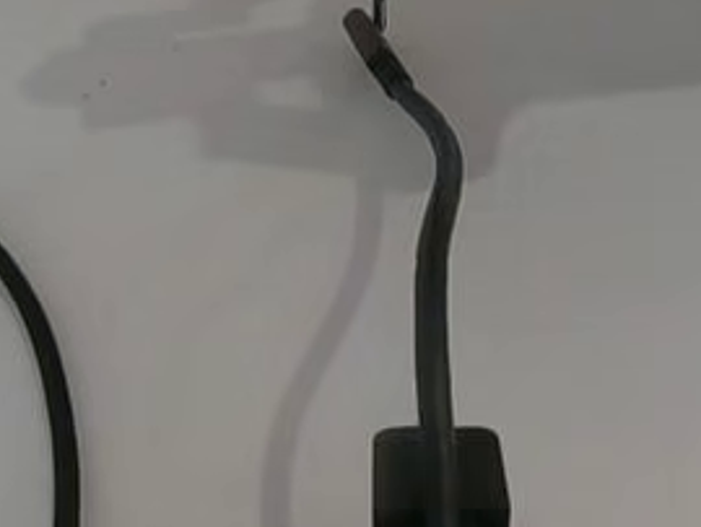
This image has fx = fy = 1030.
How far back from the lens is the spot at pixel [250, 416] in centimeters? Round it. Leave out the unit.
22

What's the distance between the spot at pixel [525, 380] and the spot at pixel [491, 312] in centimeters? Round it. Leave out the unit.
2

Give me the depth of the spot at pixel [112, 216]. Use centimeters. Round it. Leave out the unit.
25

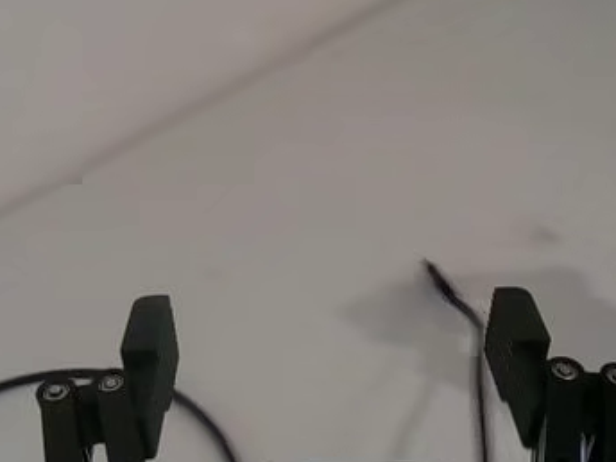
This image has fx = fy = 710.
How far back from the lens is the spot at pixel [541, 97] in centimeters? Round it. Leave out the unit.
66

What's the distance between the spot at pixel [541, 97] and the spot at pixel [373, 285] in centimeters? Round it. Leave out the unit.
34

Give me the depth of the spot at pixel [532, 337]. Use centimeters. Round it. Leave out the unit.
15

